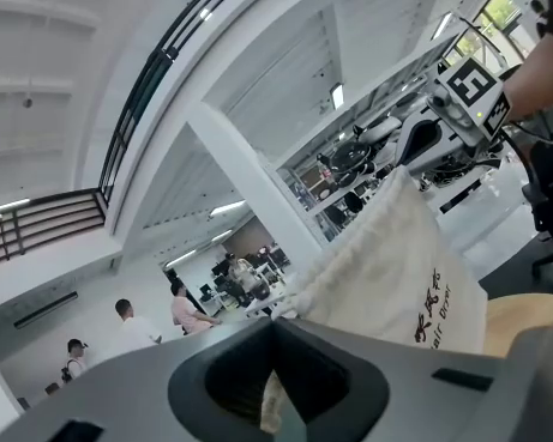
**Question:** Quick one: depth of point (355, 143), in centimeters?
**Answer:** About 118.2 centimeters

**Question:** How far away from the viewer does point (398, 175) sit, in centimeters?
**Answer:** About 21.7 centimeters

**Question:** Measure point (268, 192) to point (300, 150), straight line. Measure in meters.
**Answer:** About 0.390 meters

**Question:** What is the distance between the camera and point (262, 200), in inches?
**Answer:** About 49.6 inches

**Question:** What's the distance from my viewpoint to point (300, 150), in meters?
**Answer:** About 1.258 meters

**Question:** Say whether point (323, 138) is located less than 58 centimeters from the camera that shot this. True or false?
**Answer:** False

